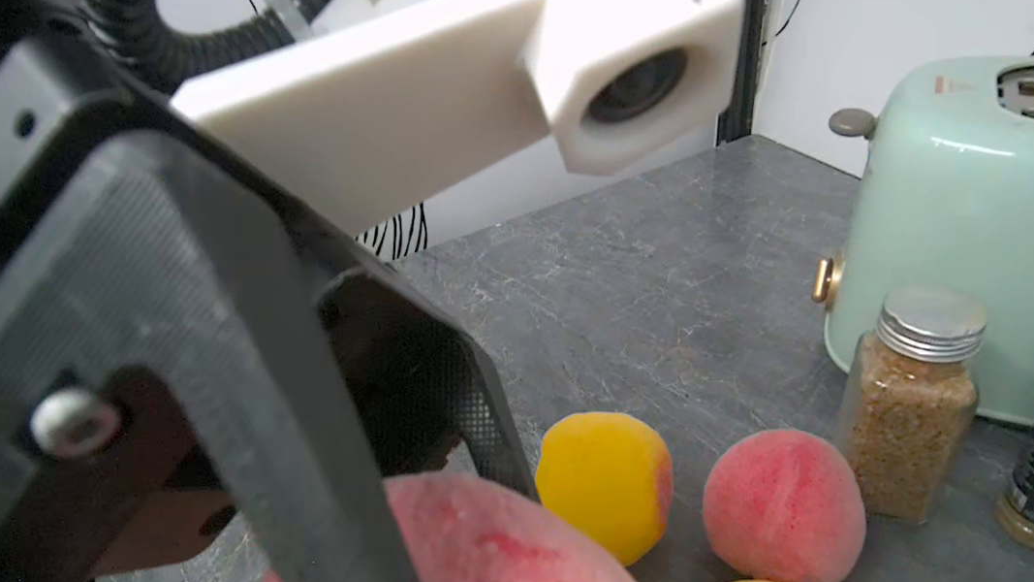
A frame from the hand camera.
Q1. To move the jar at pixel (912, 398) closer to the middle of the picture, which way would it have to go, left or right?
A1. left

Q2. Would cropping away the left half of the photo leave the jar in it?
A2. yes

